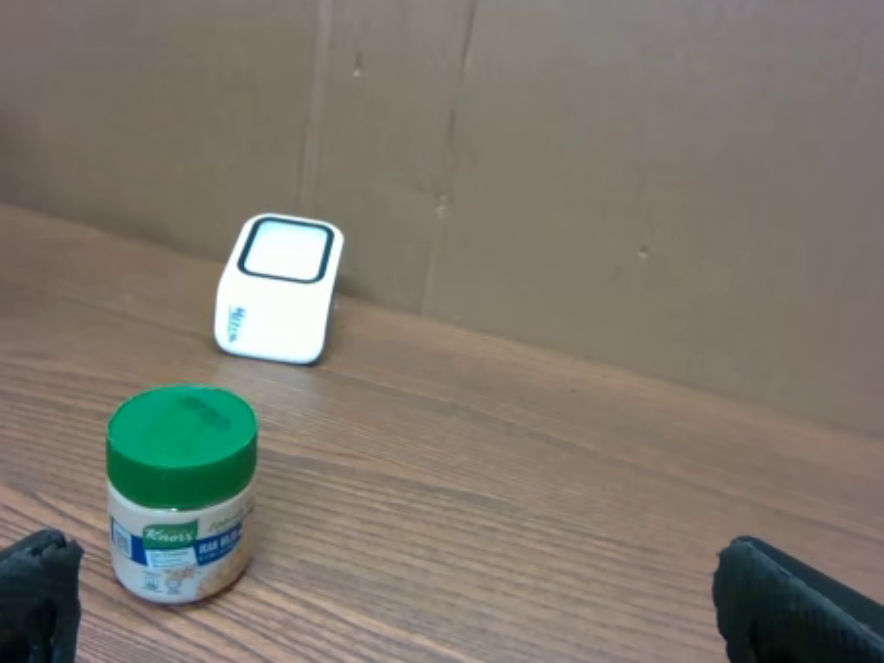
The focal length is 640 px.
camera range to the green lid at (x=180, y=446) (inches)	11
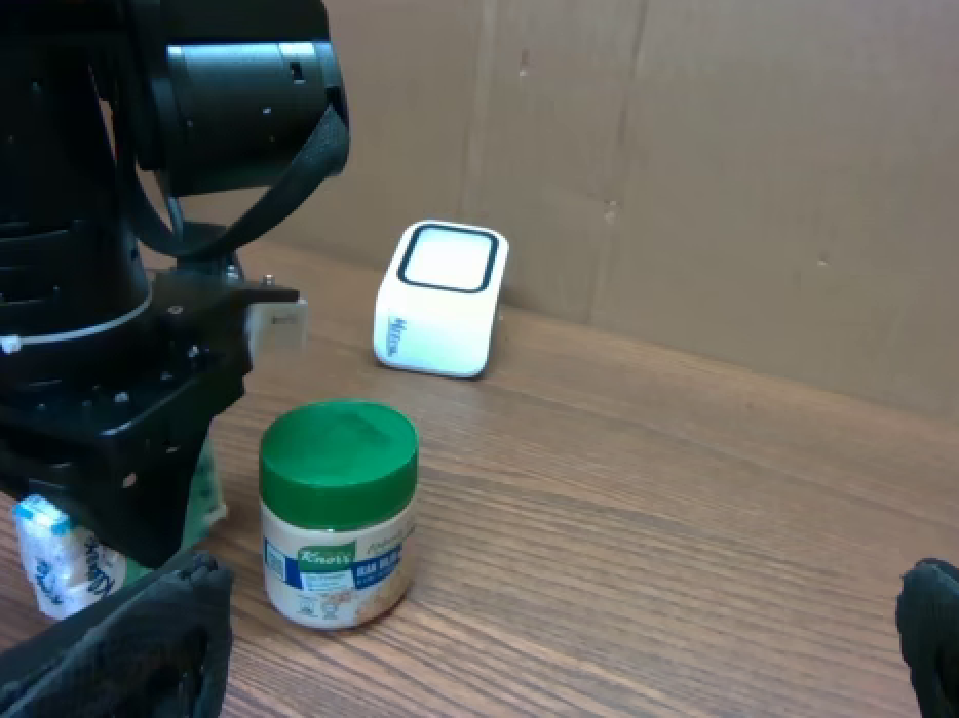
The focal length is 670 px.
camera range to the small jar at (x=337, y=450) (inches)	11
